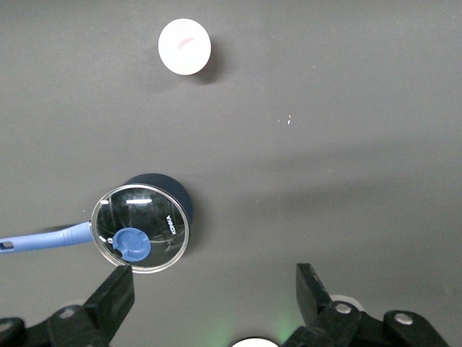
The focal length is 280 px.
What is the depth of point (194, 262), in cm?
59.8
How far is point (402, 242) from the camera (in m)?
0.584
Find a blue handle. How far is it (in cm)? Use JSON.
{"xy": [42, 240], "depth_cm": 50.8}
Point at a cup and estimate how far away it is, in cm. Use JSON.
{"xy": [185, 46], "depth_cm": 41.4}
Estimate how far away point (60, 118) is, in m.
0.509
